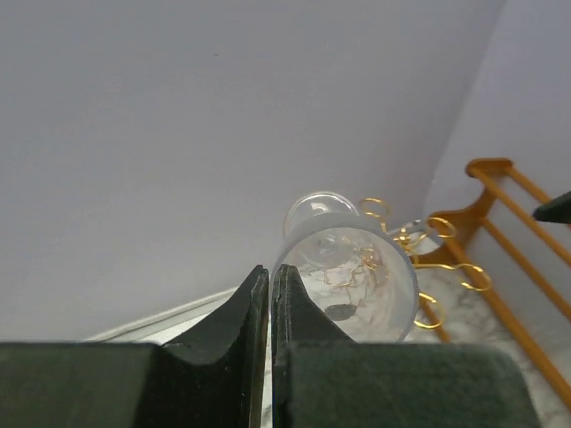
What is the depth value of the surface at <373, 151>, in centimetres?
Approximately 85.5 cm.
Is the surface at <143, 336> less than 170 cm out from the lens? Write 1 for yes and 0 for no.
1
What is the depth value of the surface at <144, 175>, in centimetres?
About 60.4 cm from the camera.
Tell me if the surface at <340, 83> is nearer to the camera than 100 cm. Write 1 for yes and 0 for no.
1
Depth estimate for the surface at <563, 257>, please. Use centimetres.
Looks like 60.4 cm.
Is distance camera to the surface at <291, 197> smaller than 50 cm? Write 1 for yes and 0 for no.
0
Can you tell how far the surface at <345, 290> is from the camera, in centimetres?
About 18.1 cm.
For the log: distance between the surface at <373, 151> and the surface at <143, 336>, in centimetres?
Around 60.4 cm.
